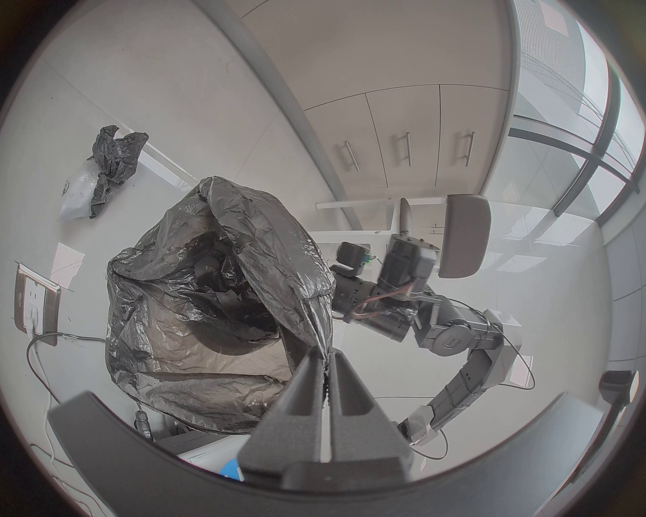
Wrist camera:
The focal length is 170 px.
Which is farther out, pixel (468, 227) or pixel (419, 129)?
pixel (468, 227)
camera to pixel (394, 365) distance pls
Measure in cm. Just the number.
110.8
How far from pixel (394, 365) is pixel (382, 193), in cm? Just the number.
117.8
